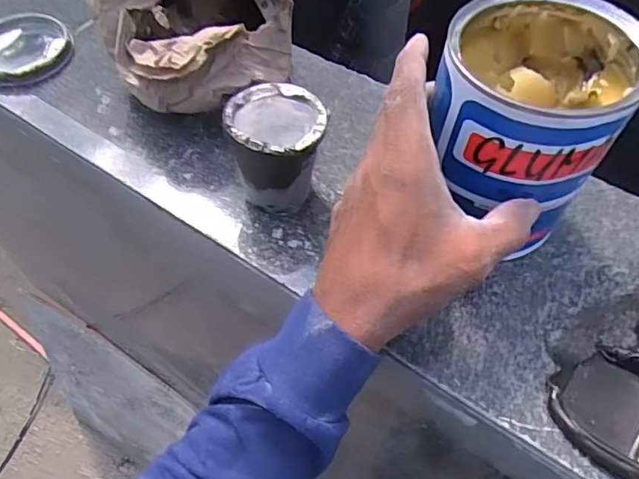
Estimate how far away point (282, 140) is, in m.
0.329
